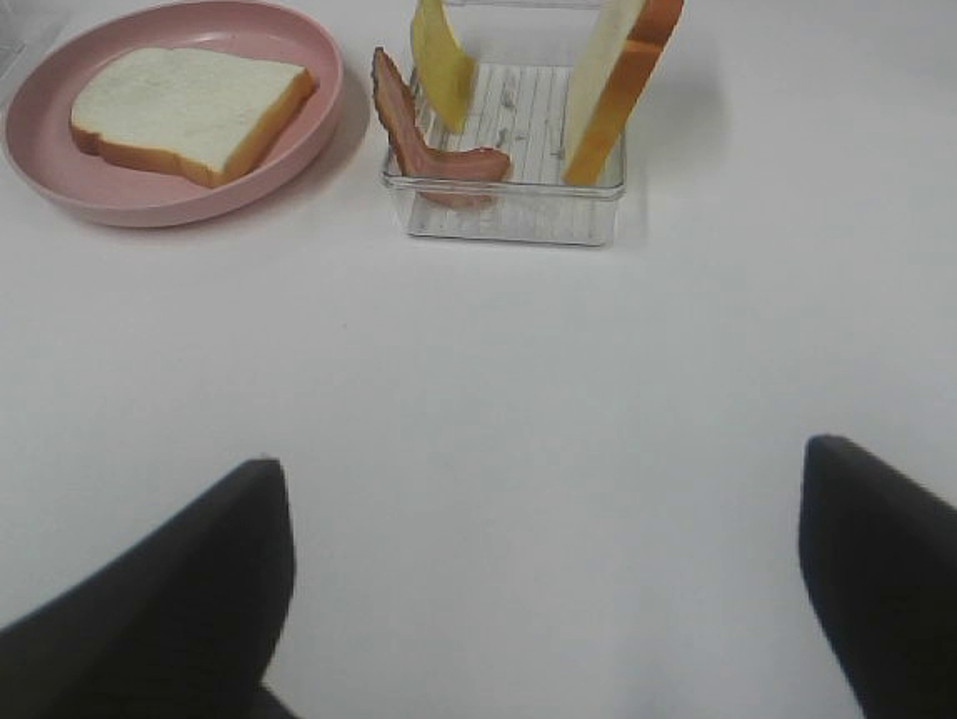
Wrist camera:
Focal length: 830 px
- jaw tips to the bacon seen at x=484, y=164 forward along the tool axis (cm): 39.2
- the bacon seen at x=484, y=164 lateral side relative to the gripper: left
